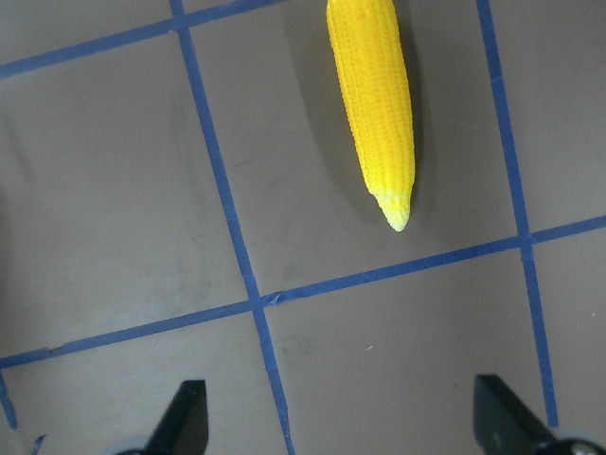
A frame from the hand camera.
Q1. How far is the corn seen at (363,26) beyond where the jaws currently end, along the gripper axis? No need to be exact.
A1. approximately 16 cm

Q2. What lateral offset do the fingertips have to make up to be aligned with the corn? No need to be exact.
A2. right 3 cm

Q3. To point directly at the corn, which way does the arm need to shift in the wrist camera view, upward or downward?
A3. up

